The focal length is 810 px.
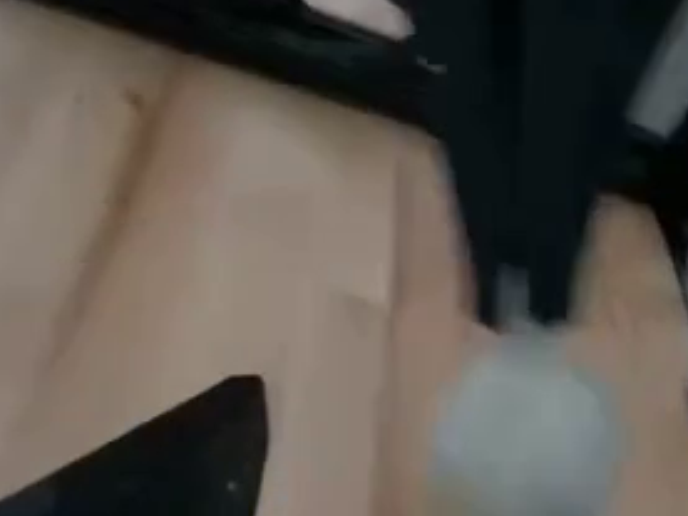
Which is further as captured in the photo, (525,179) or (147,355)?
(147,355)

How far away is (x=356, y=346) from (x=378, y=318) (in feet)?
0.075

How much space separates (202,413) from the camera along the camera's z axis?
0.315ft

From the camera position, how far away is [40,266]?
1.170ft

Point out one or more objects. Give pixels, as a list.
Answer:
- whitish garlic bulb (520, 455)

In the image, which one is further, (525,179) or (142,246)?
(142,246)

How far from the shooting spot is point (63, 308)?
345 mm

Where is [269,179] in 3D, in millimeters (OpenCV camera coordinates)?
(-38, -42, 441)

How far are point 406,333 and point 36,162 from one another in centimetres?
19.2

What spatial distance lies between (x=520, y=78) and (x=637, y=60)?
0.021 m

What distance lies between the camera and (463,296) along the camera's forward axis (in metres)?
0.423

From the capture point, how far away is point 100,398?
1.053ft

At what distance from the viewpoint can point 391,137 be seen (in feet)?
1.662

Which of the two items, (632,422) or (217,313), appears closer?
(217,313)

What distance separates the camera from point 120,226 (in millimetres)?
386

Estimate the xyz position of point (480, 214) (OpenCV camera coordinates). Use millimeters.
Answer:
(18, -6, 104)

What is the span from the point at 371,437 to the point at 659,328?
0.211 meters

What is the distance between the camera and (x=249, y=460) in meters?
0.100
